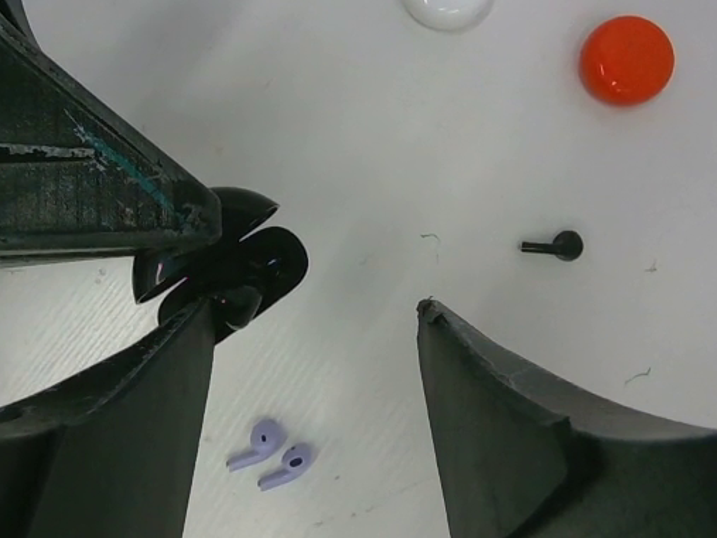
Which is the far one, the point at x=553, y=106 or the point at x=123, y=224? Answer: Depth comparison of the point at x=553, y=106 and the point at x=123, y=224: the farther is the point at x=553, y=106.
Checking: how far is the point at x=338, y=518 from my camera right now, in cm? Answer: The point at x=338, y=518 appears at a camera distance of 28.9 centimetres.
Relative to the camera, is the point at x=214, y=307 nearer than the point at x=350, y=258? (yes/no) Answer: yes
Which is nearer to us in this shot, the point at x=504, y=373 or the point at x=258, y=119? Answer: Between the point at x=258, y=119 and the point at x=504, y=373, the nearer to the camera turns out to be the point at x=504, y=373.
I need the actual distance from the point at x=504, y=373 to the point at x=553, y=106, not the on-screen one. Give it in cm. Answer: In the real scene, the point at x=504, y=373 and the point at x=553, y=106 are separated by 25.8 centimetres, point to point.
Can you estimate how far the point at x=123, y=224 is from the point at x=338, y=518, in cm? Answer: The distance separating the point at x=338, y=518 and the point at x=123, y=224 is roughly 21.7 centimetres.
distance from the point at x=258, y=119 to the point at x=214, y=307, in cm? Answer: The real-world distance between the point at x=258, y=119 and the point at x=214, y=307 is approximately 17.9 centimetres.
